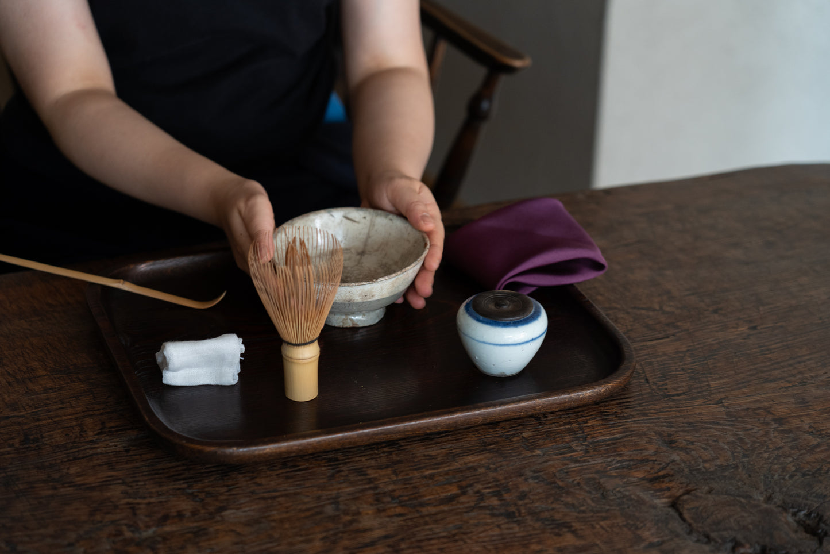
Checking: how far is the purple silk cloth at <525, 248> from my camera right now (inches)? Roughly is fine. 35 inches
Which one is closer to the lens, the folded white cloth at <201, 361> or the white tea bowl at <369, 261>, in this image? the folded white cloth
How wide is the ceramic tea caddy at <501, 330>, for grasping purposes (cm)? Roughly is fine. 6 centimeters
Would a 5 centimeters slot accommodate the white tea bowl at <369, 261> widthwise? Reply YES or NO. NO
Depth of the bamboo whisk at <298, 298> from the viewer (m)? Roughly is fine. 0.72 meters
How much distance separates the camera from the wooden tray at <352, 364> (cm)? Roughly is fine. 80 centimeters
